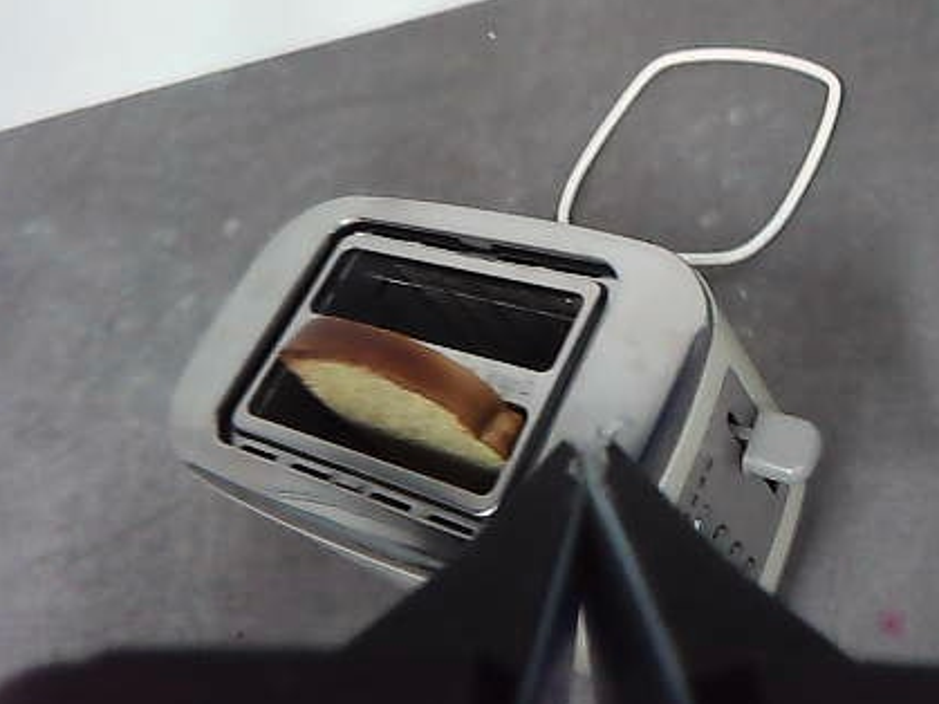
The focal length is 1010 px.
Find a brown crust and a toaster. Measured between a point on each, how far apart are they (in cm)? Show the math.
Brown crust: at (395, 357), depth ~ 37.5 cm
Toaster: at (594, 330), depth ~ 40.0 cm
Gap across the image ~ 7.4 cm
Depth gap = 40.0 - 37.5 = 2.5 cm
Straight-line distance = sqrt(gap across the image**2 + depth gap**2) = sqrt(7.4**2 + 2.5**2) = 7.8 cm
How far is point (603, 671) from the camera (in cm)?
11.8
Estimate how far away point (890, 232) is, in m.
0.584
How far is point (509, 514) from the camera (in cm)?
10.5
